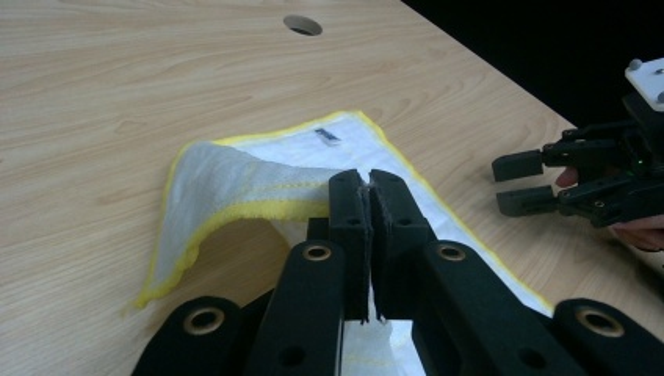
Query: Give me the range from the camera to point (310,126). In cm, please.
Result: 30.4 cm
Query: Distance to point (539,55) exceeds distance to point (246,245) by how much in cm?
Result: 36.2 cm
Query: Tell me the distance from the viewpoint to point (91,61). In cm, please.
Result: 28.0 cm
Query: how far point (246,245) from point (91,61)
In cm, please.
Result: 21.4 cm
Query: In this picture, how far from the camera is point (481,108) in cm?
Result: 41.8 cm
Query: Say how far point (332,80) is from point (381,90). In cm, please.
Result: 5.6 cm
